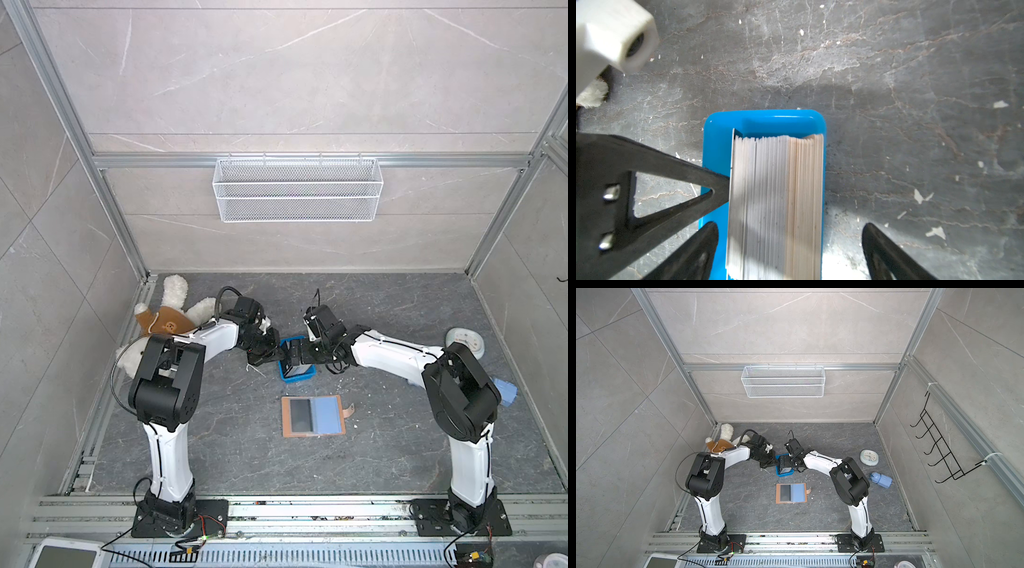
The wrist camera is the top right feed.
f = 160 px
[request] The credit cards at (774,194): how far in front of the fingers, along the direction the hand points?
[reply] 1.0 cm
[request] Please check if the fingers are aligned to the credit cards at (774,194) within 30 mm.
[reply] Yep
